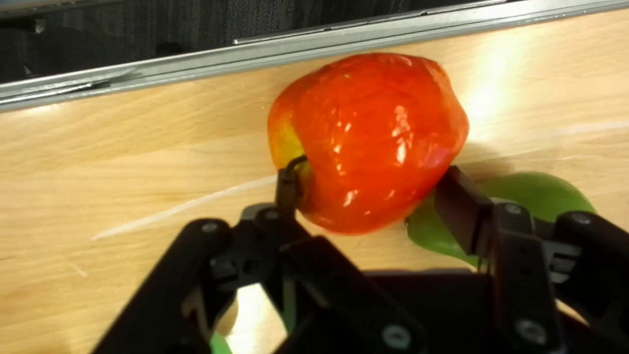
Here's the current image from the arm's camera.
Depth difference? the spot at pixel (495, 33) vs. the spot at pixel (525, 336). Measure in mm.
127 millimetres, approximately.
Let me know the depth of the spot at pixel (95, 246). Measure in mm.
It's roughly 202 millimetres from the lens.
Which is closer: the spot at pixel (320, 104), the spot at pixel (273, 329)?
The nearer one is the spot at pixel (320, 104).
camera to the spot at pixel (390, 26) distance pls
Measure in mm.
Roughly 192 millimetres.
